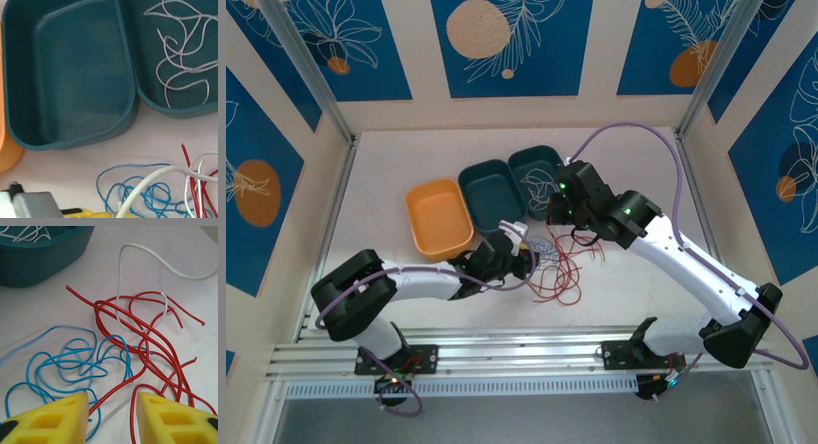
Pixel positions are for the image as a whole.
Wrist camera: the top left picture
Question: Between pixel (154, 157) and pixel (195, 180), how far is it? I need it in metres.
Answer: Roughly 0.054 metres.

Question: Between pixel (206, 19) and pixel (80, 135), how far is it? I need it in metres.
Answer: Roughly 0.221 metres.

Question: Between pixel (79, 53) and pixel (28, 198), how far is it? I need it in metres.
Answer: Roughly 0.280 metres.

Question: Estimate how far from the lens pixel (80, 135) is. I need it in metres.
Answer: Roughly 0.391 metres.

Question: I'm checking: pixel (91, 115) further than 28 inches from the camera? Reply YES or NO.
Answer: NO.

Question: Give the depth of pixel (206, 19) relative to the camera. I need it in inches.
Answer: Roughly 15.2 inches.

